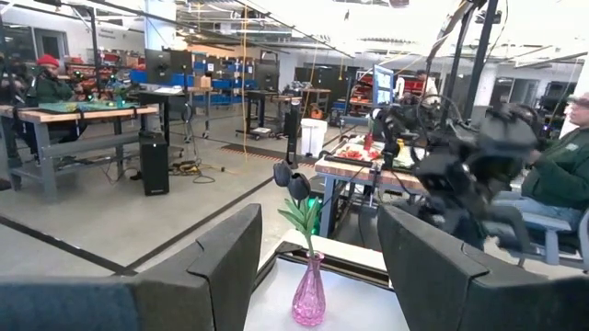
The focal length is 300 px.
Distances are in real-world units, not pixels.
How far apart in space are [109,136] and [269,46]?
336.8cm

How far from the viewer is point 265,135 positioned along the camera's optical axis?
5.993 metres

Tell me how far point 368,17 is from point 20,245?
5.289 m

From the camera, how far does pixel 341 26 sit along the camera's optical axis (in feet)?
16.719

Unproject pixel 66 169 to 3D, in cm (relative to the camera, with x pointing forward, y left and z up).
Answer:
(294.9, 229.6, -1.7)

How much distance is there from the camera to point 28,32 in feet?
13.851

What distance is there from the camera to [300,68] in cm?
551.0

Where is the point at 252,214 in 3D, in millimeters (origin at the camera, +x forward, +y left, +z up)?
(92, 13, -14)

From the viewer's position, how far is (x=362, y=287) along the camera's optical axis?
69.1 cm

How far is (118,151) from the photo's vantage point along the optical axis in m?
3.525

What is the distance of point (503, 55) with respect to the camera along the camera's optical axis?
4669 mm

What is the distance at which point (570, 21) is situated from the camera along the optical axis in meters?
4.203

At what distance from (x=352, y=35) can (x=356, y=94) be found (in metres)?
1.129

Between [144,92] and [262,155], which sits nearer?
[144,92]

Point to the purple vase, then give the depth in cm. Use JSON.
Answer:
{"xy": [310, 293], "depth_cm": 58.2}

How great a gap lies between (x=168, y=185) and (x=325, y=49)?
11.980 ft

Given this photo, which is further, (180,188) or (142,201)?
(180,188)

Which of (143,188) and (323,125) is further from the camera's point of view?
(323,125)
